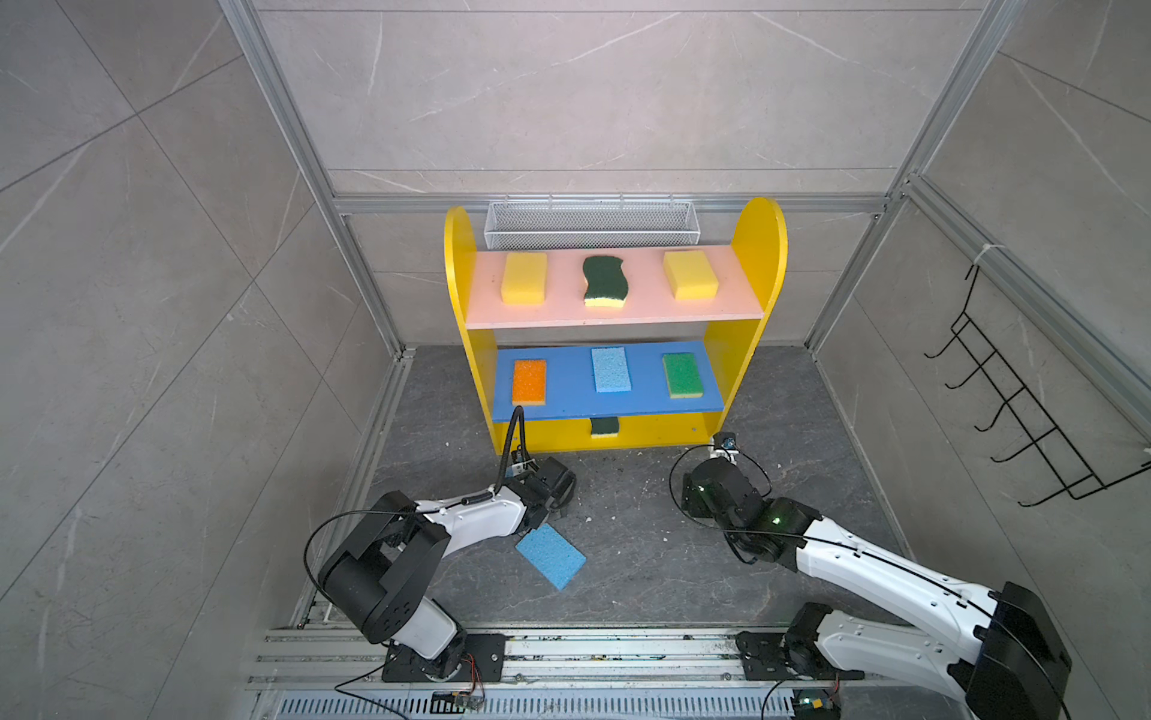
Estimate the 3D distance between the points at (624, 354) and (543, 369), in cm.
18.9
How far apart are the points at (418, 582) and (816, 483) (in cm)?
86.0
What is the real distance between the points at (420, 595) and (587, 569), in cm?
43.6
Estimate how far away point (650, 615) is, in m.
0.798
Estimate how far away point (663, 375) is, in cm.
96.8
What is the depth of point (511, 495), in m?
0.649
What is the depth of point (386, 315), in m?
1.163
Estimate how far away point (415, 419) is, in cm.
108.0
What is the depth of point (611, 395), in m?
0.937
